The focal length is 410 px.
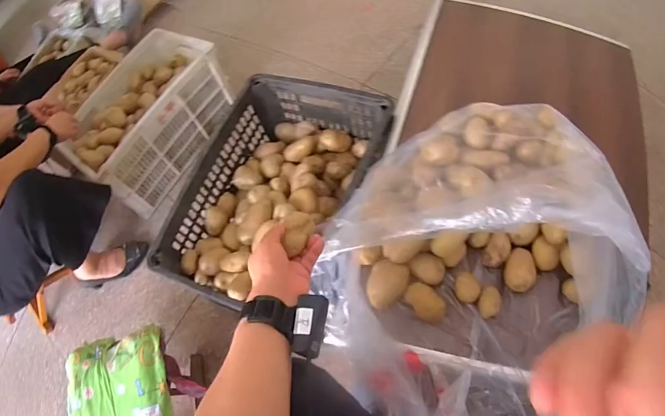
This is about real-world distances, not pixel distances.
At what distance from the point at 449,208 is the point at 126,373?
2.264 feet

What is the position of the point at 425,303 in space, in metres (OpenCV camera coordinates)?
(0.140, 0.144, 0.599)

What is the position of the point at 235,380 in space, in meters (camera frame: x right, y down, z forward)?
(-0.103, 0.170, 0.381)

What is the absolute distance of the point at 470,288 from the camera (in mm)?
614

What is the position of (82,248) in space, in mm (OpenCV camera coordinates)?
(-633, 70, 890)

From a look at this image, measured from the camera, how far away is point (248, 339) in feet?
1.391

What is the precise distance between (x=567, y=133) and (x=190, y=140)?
978 mm

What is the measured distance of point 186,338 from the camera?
967 millimetres

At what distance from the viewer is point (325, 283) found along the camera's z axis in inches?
25.86

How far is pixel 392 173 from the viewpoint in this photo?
67.6 cm

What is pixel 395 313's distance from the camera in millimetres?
650

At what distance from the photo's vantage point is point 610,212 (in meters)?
0.487

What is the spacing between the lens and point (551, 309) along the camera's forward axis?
598 millimetres

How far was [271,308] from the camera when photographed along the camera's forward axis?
450mm
